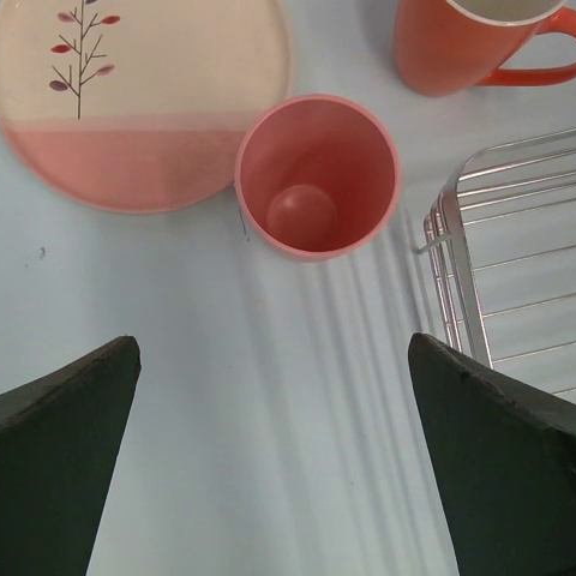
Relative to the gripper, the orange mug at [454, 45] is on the right.
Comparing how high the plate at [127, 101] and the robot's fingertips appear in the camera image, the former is higher.
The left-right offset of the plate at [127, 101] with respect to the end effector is 4.0in to the left.
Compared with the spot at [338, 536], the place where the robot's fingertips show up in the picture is higher.
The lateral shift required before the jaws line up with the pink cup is 1.0in to the right.
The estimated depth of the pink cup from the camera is 11.3in.
